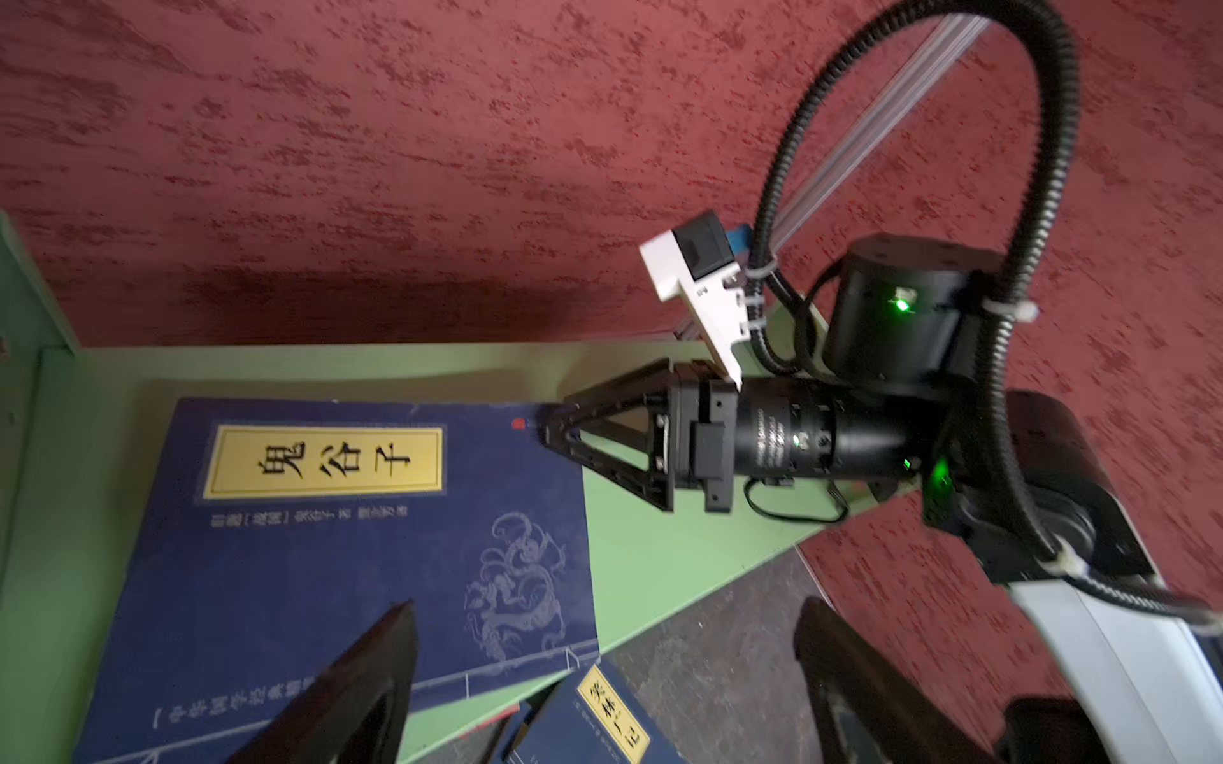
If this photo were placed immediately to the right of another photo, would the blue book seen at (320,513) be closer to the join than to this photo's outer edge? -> yes
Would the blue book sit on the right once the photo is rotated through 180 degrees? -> yes
